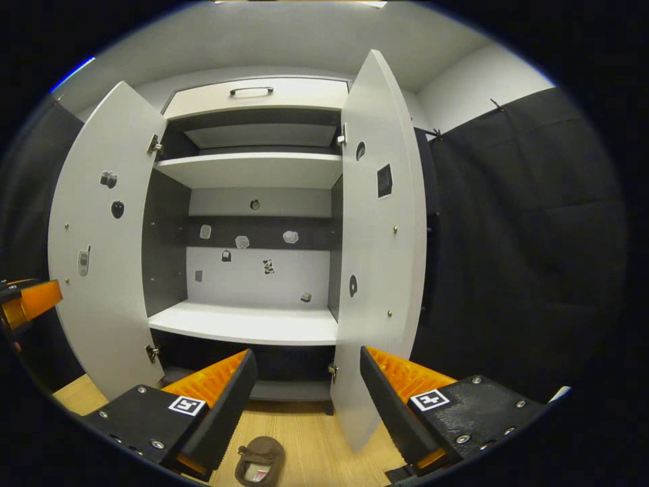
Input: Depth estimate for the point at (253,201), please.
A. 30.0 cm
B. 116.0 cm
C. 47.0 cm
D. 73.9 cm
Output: D.
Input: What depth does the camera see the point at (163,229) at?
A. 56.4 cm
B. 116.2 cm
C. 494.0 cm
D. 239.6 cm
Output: A.
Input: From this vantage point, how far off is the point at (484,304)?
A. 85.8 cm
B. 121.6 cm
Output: A.
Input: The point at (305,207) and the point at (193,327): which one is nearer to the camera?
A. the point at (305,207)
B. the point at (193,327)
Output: B.
